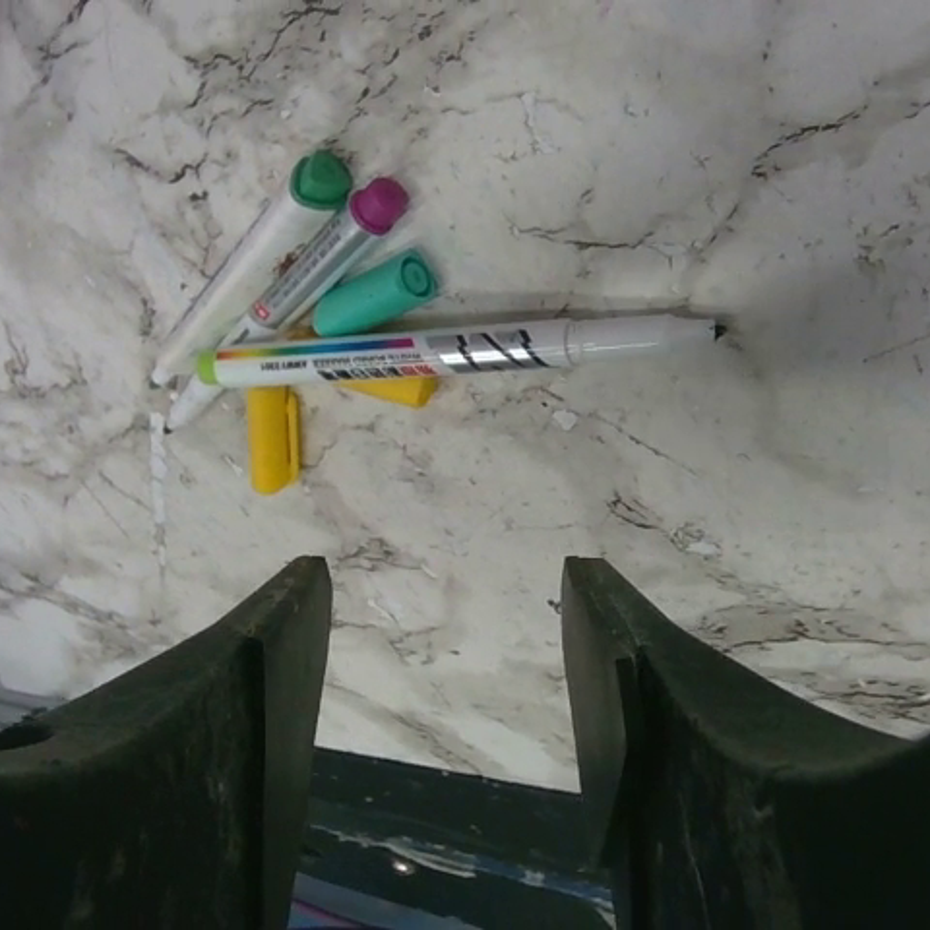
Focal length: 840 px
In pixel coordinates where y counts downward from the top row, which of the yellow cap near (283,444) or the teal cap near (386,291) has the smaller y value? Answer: the teal cap
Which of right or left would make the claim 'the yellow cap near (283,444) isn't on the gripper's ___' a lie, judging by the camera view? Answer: left
